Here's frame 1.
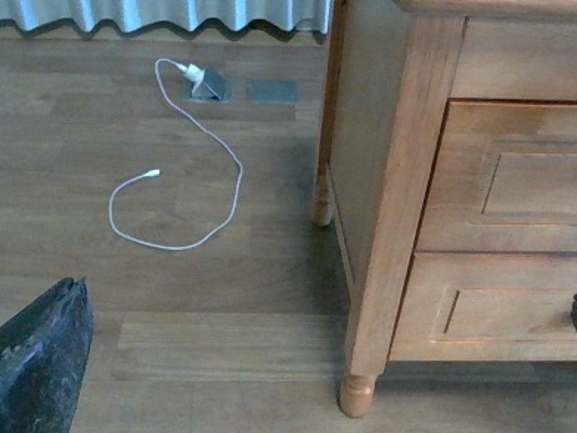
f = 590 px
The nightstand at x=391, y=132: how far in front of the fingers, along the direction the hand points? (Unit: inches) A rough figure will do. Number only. 13
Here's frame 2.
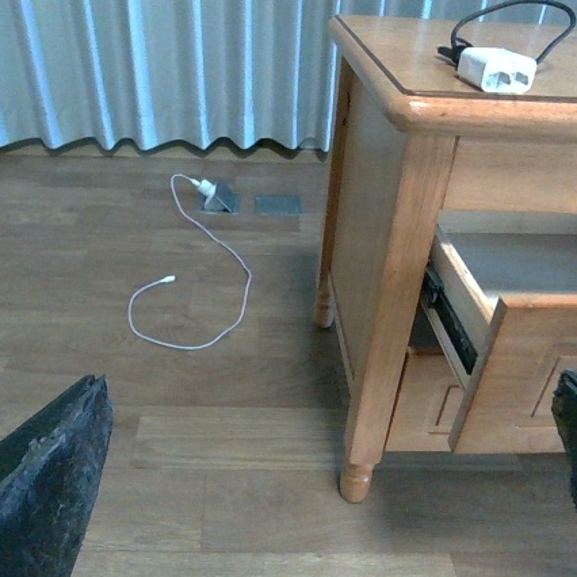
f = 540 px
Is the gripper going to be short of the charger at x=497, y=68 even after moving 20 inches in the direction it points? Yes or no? no
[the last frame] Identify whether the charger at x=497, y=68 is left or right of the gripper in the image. right
